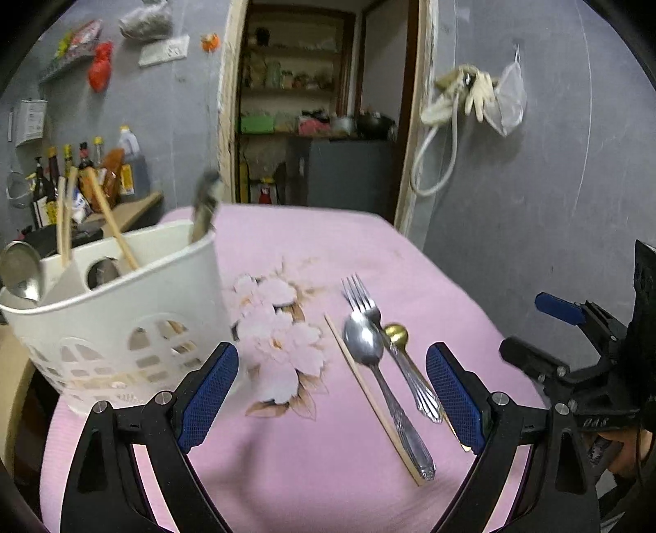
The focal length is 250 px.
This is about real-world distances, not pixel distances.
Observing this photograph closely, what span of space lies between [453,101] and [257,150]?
1.640m

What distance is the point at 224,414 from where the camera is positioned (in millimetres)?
156

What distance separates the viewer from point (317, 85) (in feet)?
5.356

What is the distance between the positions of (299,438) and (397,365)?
109 millimetres

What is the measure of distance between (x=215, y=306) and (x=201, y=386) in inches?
2.41

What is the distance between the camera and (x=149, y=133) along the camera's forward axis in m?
0.557

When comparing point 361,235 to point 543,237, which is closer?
point 361,235

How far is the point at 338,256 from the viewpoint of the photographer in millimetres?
366

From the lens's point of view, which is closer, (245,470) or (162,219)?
(245,470)

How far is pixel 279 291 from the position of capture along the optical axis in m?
0.288

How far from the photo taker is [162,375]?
11.4 centimetres

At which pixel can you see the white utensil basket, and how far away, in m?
(119, 328), 0.088 m

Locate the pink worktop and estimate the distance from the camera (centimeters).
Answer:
(328, 458), 13.9 centimeters

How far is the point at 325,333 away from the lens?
246 mm

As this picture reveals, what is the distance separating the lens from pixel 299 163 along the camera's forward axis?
4.146ft

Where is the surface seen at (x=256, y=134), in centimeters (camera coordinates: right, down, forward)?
(-58.3, -113.6, 172.3)

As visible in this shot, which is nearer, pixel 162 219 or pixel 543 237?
pixel 162 219

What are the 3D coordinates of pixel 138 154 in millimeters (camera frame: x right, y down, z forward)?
(-583, -373, 536)

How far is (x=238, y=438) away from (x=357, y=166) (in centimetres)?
128.5

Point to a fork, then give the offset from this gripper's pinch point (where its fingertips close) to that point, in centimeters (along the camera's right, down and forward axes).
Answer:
(361,295), offset (3.8, -1.2, 16.5)
